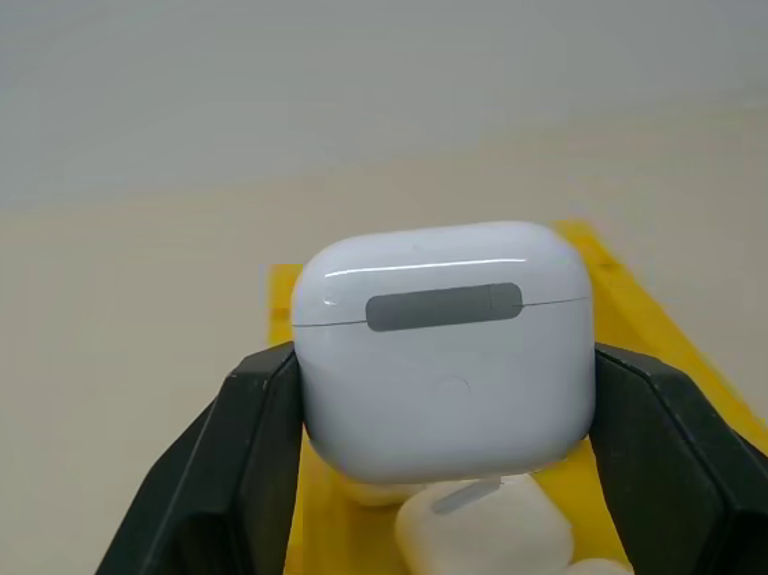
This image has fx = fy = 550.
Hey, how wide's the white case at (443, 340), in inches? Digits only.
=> 1.9
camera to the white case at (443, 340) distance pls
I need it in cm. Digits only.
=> 8.6
